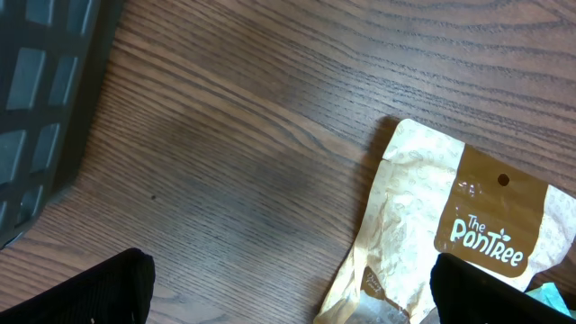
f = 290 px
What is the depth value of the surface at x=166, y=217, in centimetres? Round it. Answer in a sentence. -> Along the camera's viewing axis, the surface at x=166, y=217 is 21 cm out.
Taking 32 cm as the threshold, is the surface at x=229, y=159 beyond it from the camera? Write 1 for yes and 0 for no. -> 0
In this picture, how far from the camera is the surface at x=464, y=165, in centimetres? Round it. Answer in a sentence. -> The distance between the lens and the surface at x=464, y=165 is 18 cm.
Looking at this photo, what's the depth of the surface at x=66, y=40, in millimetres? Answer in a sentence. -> In camera coordinates, the surface at x=66, y=40 has a depth of 133 mm.
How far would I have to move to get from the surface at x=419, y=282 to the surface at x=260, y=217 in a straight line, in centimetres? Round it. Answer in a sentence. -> The distance from the surface at x=419, y=282 to the surface at x=260, y=217 is 11 cm.
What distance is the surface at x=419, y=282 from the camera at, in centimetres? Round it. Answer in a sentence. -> The surface at x=419, y=282 is at a depth of 17 cm.
